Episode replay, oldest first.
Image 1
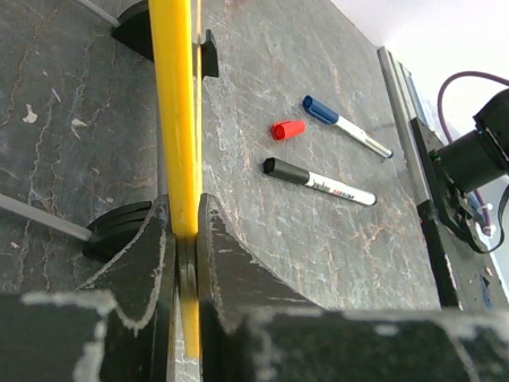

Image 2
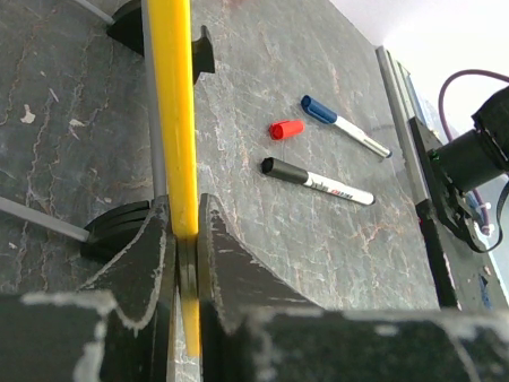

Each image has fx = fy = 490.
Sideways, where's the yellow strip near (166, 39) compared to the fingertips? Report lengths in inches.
left by 0.1 in
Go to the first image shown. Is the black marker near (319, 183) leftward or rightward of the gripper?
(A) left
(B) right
(B) right
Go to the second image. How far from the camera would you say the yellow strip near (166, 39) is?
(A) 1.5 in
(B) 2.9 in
(B) 2.9 in
